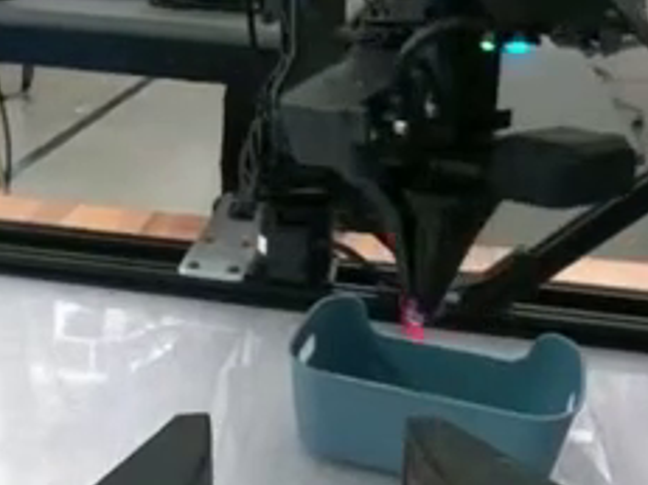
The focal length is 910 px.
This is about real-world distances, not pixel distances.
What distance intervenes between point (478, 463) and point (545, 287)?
62.5 cm

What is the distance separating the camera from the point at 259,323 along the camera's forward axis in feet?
2.10

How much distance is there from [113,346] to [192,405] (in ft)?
0.29

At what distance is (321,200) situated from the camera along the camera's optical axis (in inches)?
26.02

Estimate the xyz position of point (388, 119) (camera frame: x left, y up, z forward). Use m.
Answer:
(-0.026, 0.052, 0.394)

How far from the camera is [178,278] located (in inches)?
26.46

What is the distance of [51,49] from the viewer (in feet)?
3.29

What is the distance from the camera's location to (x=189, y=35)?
3.179 ft

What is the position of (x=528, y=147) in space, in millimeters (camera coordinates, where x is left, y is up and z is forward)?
(-85, 40, 398)

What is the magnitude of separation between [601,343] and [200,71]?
1.712 feet

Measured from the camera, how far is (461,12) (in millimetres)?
415

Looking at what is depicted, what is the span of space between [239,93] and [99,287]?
0.37 meters

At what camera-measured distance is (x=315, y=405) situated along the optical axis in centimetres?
48.1

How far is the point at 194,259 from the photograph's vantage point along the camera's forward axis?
2.271 feet

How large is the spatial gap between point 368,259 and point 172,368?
204mm

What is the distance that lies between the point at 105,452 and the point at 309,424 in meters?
0.11

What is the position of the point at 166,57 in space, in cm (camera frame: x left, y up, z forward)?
(17.2, 19.9, 98.0)

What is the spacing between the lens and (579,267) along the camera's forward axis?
0.78m
